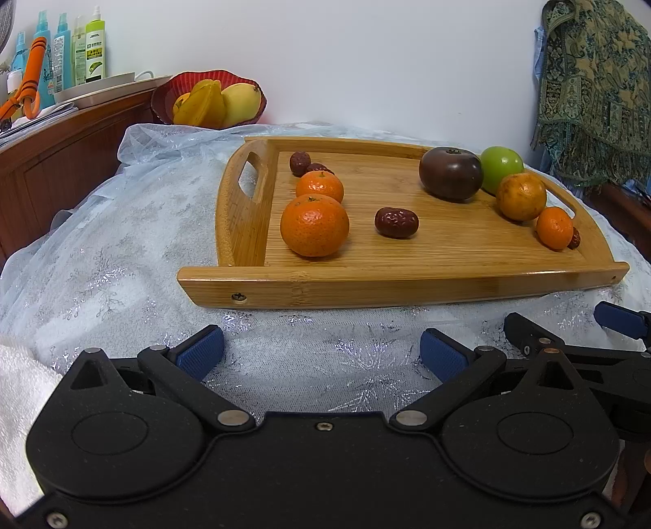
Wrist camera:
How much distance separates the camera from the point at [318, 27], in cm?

Roughly 52.6 cm from the viewpoint.

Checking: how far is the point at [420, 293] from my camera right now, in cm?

Approximately 16.4 cm.

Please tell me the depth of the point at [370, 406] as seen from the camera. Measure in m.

0.127 m or so.

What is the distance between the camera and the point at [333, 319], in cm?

About 16.2 cm from the camera.

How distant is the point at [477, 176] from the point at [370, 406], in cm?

About 23.2 cm apart.

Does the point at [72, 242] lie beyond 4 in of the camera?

Yes.

